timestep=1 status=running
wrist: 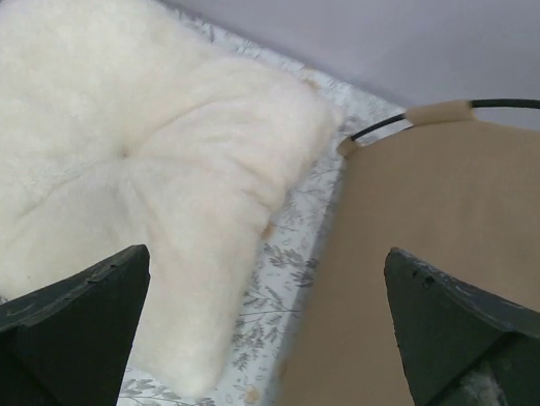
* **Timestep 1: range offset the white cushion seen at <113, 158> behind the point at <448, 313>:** 28 cm
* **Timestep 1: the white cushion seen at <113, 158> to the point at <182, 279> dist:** 14 cm
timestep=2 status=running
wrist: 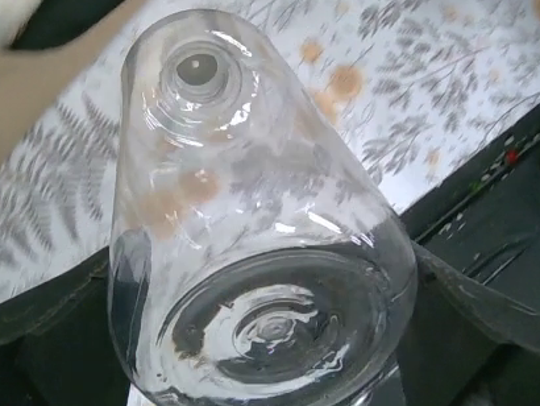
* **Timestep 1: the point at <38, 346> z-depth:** 8 cm
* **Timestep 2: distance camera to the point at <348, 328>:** 12 cm
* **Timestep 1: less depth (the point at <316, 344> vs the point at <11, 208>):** the point at <11, 208>
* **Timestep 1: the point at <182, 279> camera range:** 32 cm
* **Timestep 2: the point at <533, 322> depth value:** 8 cm
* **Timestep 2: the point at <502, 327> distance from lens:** 8 cm
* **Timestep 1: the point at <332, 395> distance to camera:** 32 cm
